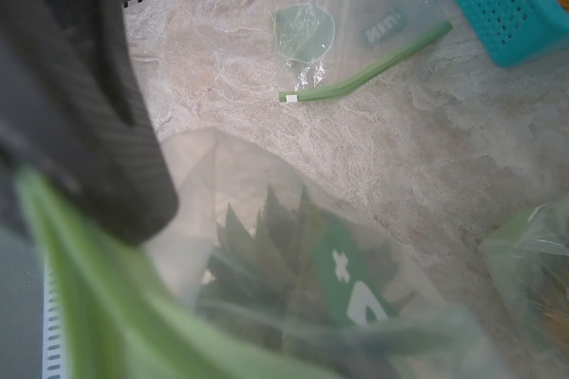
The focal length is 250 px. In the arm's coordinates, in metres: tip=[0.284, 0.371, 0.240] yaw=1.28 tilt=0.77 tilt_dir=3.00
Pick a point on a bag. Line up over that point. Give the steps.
Bag: pixel (555, 256)
Spot straight below the gripper: (288, 271)
Gap right in the image ≈ 0.207 m
Gap up in the image ≈ 0.021 m
Image right, in the arm's axes = (cos(yaw), sin(yaw)) = (cos(1.28), sin(1.28)) = (0.287, 0.958)
Image up, in the arm's axes = (-sin(yaw), cos(yaw)) = (-0.958, 0.287)
Move = gap right × image right + gap up × image up = 0.207 × (0.287, 0.958) + 0.021 × (-0.958, 0.287) = (0.039, 0.204) m
Target = tip + move = (0.284, 0.371) + (0.039, 0.204) = (0.323, 0.575) m
Distance to move = √(0.039² + 0.204²) = 0.208 m
Lined up before the move (within 0.02 m)? 0.208 ≥ 0.02, so no
